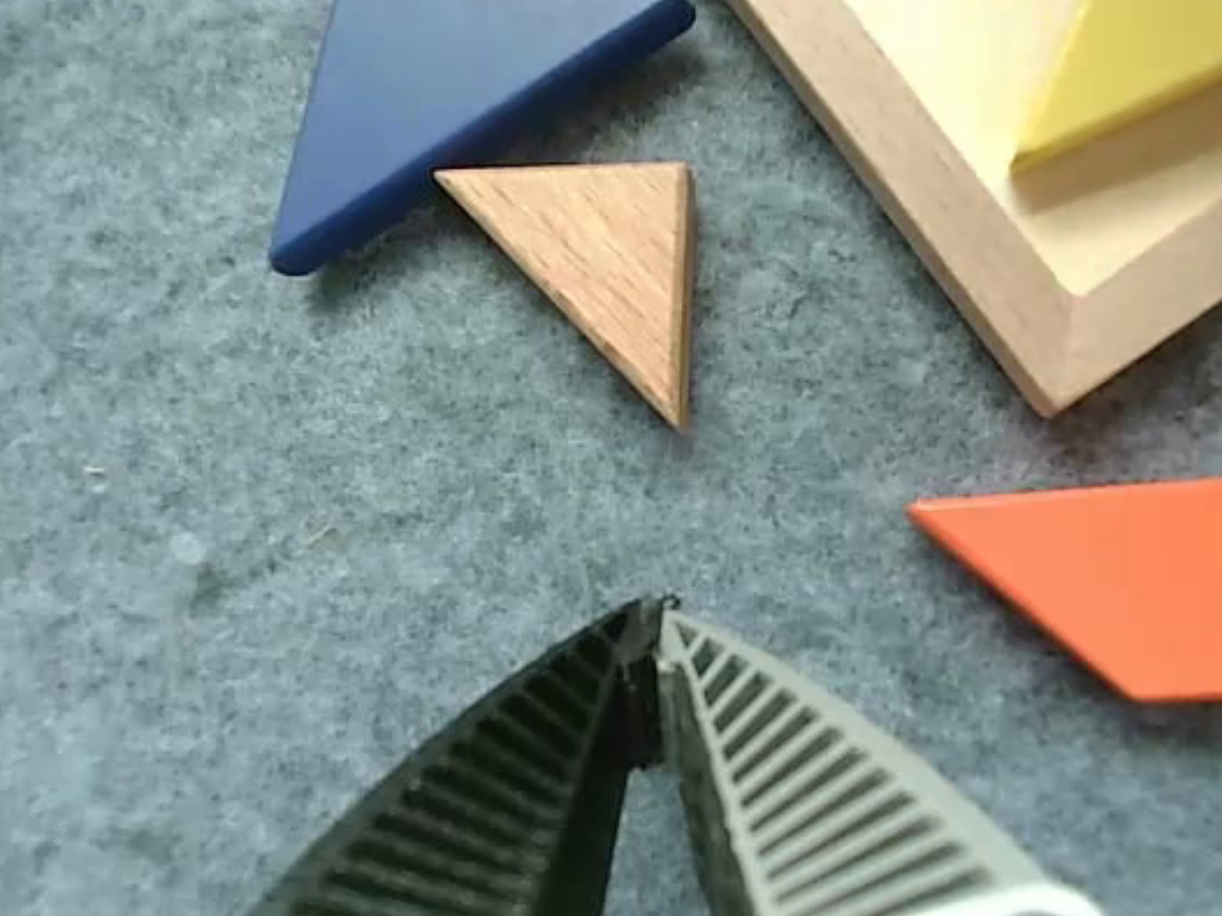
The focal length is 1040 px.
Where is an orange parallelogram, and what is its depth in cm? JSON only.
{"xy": [1204, 580], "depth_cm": 11.9}
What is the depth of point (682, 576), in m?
0.137
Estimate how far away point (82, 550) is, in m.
0.150
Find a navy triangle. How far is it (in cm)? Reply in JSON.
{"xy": [451, 68], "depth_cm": 13.7}
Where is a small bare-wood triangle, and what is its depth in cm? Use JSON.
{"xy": [587, 256], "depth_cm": 13.3}
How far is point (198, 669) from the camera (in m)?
0.146
